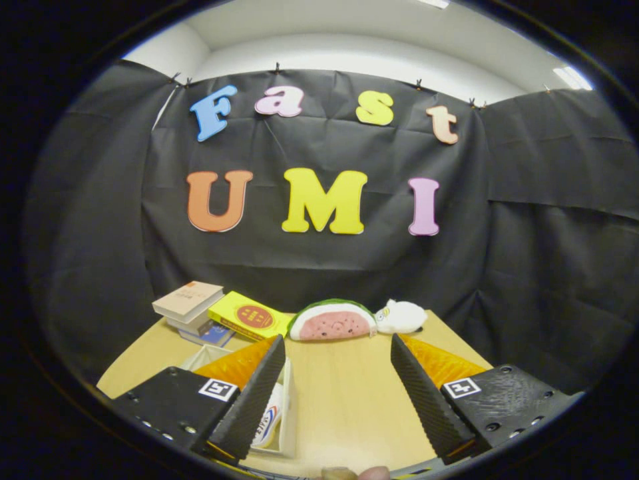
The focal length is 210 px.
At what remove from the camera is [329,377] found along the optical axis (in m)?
0.451

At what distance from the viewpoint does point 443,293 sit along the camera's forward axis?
0.943 m

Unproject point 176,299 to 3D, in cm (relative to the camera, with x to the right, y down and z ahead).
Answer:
(-52.7, 23.5, 61.7)

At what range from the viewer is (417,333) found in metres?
0.640

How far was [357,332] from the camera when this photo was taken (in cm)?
64.6

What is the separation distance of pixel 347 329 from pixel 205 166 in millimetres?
1031

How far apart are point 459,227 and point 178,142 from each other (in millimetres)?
1582

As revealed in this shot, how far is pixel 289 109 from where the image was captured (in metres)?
0.865

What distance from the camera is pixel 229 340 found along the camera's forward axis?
0.586m

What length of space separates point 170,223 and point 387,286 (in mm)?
1121

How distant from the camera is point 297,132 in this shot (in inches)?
34.82

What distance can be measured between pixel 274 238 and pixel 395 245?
539mm

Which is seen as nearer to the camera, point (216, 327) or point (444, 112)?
point (216, 327)

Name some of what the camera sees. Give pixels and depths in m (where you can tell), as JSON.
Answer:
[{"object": "white storage box", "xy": [287, 420]}, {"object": "watermelon toy", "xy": [331, 321], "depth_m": 0.636}]

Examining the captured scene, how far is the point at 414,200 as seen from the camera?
0.909m

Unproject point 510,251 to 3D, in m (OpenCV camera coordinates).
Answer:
(0.918, 0.060, 0.731)
